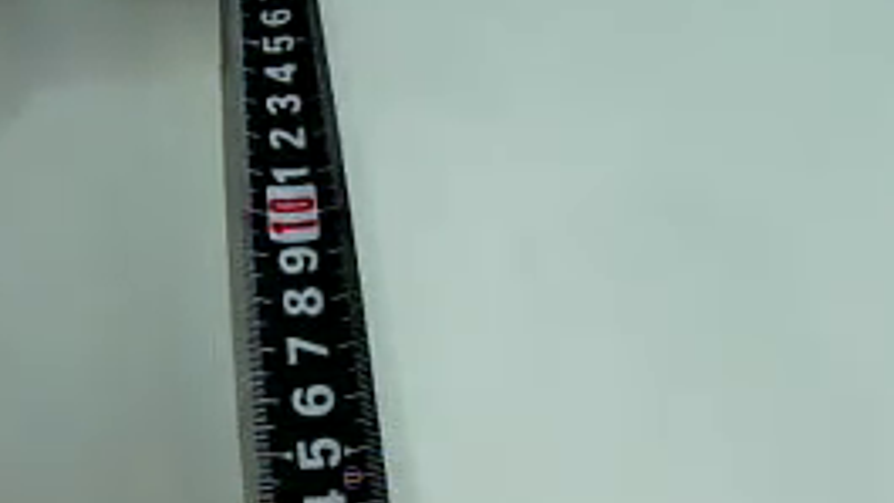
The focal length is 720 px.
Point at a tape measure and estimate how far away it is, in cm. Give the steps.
Position in the image: (318, 481)
Endpoints: (246, 343), (367, 332)
Size in pixels = √((367 − 246)² + (343 − 332)²) = 121 px
True size ≈ 2.2 cm
Depth = focal length × true size / size in pixels = 720 × 2.2 / 121 = 13.1 cm
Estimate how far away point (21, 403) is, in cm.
14.4
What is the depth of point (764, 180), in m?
0.154
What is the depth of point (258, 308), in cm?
13.1
